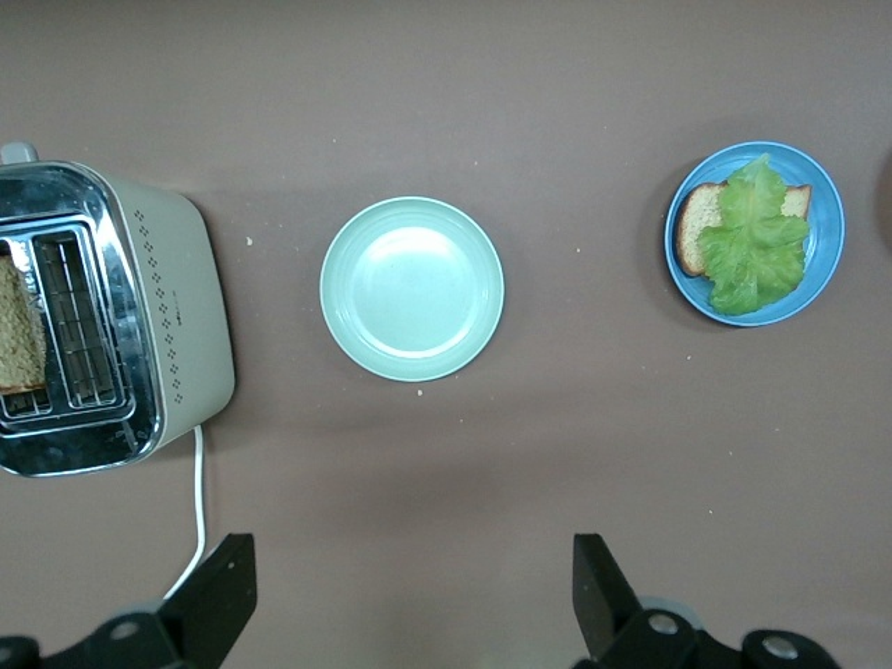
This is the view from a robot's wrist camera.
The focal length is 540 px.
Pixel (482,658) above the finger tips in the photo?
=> No.
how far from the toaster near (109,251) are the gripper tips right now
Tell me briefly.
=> The gap from the gripper tips to the toaster near (109,251) is around 38.5 cm.
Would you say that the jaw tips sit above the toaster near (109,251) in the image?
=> No.
